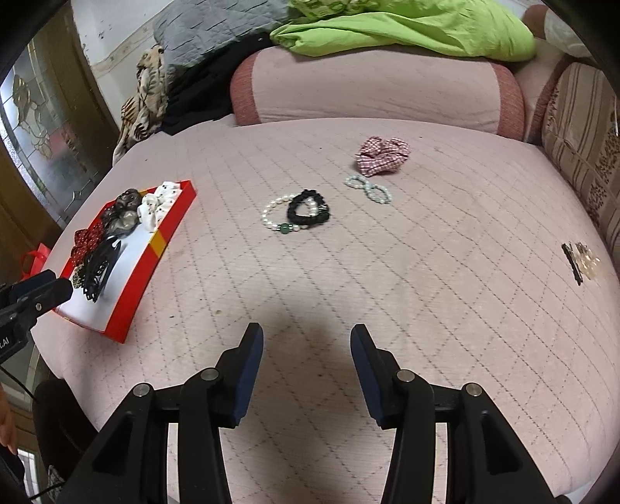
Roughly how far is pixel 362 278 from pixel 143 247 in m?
0.300

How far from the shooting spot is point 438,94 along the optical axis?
1.202 ft

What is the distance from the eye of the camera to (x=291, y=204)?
0.909 ft

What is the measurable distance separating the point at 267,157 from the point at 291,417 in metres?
0.382

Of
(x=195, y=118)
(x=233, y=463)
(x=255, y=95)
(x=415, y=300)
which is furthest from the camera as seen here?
(x=195, y=118)

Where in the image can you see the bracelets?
[296, 213]

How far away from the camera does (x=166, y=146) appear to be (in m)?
0.537

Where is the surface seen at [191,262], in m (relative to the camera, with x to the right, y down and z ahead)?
(-0.138, -0.007, 0.263)

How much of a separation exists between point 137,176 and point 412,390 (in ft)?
2.273

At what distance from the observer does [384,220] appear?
25.4 cm

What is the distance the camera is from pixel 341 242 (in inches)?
9.73

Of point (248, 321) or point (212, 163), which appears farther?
point (212, 163)

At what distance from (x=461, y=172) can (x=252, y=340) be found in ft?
1.188

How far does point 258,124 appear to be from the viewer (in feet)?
1.779

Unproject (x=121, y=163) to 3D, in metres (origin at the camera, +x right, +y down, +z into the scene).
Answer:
(-0.668, -0.382, 0.606)

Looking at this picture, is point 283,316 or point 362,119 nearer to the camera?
point 283,316

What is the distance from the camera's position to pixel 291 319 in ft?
0.667

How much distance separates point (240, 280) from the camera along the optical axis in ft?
0.777
